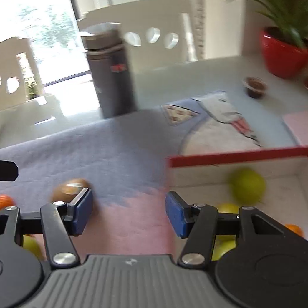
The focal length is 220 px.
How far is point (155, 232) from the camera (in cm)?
26.5
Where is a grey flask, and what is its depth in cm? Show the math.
Position in the image: (111, 70)
Endpoints: (91, 74), (129, 65)
Span in pixels = sqrt((129 - 91)^2 + (74 - 65)^2) = 39 px
Real span ≈ 6.8 cm
Depth = focal length * real span / span in pixels = 220 * 6.8 / 39 = 38.4 cm
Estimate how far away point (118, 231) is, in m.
0.27
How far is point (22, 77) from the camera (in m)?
0.61
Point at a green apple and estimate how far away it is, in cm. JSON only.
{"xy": [247, 187], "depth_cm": 24.5}
